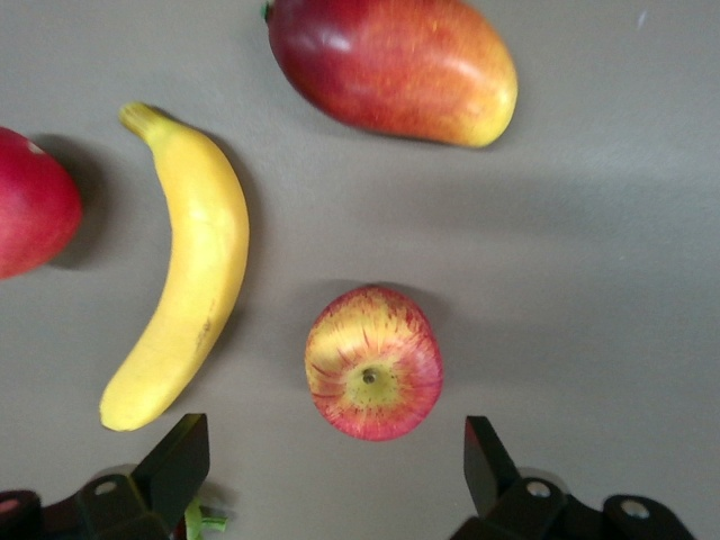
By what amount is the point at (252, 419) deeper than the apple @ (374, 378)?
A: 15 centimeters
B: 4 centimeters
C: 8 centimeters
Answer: C
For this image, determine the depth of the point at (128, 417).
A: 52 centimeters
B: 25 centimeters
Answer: B
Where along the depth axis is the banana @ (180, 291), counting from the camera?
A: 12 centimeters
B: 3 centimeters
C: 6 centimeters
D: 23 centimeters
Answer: D
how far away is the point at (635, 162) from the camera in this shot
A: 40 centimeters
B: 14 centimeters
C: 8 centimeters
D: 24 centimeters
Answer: D
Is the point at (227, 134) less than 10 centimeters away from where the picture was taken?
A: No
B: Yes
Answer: A
